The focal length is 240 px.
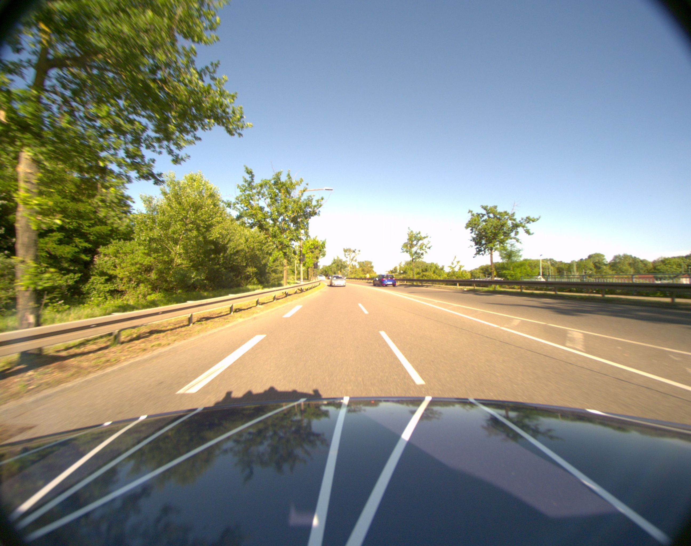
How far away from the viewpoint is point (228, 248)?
1819cm

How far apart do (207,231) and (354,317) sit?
13.4 metres

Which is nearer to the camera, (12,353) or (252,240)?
(12,353)

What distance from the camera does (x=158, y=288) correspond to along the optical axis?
1498 centimetres

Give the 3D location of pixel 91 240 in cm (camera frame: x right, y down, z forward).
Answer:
(-1439, -198, 1367)

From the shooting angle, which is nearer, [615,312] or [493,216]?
[615,312]

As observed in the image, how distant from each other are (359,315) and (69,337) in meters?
7.44

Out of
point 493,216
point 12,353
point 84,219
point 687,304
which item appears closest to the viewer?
point 12,353

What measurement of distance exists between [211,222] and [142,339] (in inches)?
470

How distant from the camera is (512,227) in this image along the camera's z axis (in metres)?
15.9

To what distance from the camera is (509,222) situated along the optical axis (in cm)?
1544

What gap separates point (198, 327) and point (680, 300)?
62.4 ft

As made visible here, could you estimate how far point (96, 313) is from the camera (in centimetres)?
917

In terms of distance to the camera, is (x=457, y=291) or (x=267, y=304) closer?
(x=267, y=304)

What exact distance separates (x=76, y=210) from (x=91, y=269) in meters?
3.46

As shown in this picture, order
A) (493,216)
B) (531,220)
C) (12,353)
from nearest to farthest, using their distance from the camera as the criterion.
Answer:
(12,353), (531,220), (493,216)

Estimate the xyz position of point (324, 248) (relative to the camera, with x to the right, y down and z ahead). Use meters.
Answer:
(-2.56, -3.05, 27.48)

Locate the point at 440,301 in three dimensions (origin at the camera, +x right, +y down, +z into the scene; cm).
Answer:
(490, 135, 1279)

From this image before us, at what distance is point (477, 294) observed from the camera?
1554 centimetres

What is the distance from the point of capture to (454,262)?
28.7 metres

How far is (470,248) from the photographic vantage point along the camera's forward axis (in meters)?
18.1

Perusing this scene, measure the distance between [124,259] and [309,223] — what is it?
9865 millimetres

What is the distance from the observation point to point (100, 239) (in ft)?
46.4
